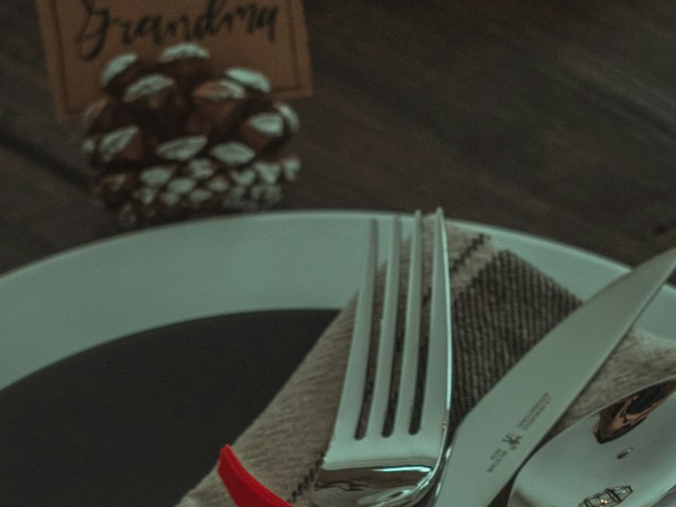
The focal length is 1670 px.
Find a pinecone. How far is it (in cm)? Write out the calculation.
Location: (186, 140)
Endpoints: (86, 132), (299, 161)
Size in pixels = √((299 − 86)² + (161 − 132)²) = 215 px
Actual size ≈ 6.6 cm
Depth = focal length × actual size ÷ size in pixels = 1670 × 6.6 ÷ 215 = 51.3 cm
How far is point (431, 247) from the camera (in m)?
0.461
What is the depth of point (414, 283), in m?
0.443
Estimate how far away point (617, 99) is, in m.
0.588
